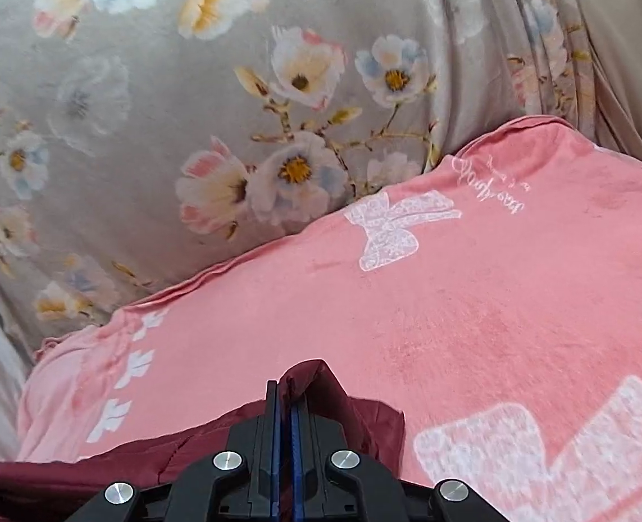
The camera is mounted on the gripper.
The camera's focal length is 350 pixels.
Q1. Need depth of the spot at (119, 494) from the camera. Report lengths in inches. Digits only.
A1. 2.1

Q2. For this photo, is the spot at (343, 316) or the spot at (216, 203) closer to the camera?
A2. spot at (343, 316)

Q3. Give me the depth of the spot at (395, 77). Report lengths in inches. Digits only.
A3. 26.9

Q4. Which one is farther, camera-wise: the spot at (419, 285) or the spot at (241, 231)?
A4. spot at (241, 231)

